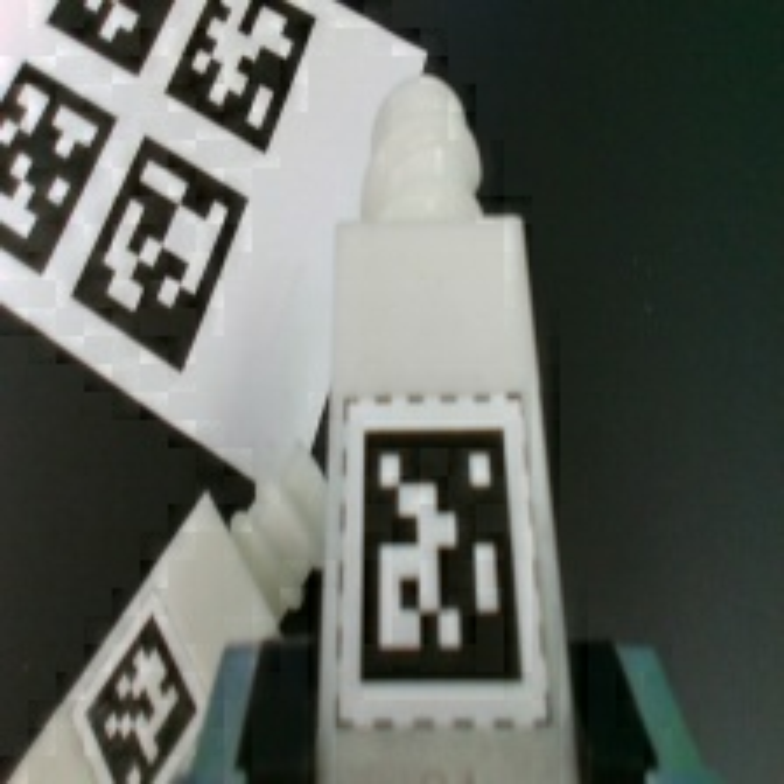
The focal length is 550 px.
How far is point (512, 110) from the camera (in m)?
0.237
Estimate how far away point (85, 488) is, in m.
0.183
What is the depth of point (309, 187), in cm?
22.2
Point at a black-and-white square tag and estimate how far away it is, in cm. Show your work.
Location: (152, 271)
Edges: (106, 228), (218, 279)
Size in the image = sqrt((218 - 106)^2 + (279 - 228)^2) = 123 px
True size ≈ 4.5 cm
Depth = focal length * true size / size in the image = 550 * 4.5 / 123 = 20.1 cm
